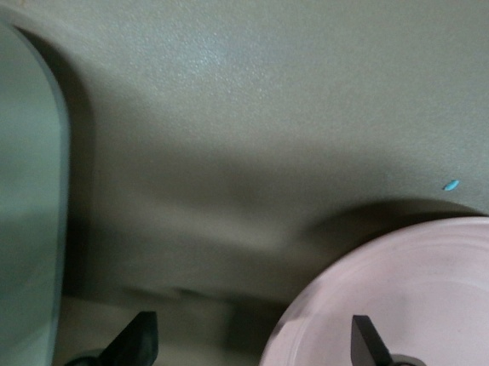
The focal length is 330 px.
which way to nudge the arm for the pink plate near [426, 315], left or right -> right
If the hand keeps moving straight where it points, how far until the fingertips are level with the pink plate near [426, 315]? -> 1.4 cm
